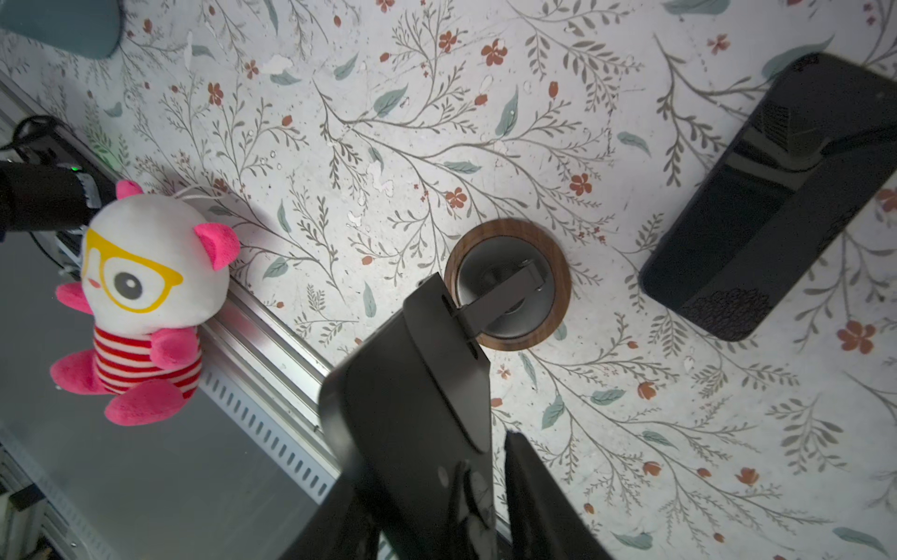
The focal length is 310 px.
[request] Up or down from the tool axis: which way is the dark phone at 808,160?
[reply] up
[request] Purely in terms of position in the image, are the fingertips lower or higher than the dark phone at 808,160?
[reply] lower
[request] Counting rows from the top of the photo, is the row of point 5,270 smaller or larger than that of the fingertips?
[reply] smaller
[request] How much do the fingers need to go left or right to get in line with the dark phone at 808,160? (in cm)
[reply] 20.4 cm right
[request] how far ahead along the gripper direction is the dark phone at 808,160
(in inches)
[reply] approx. 4.6 in
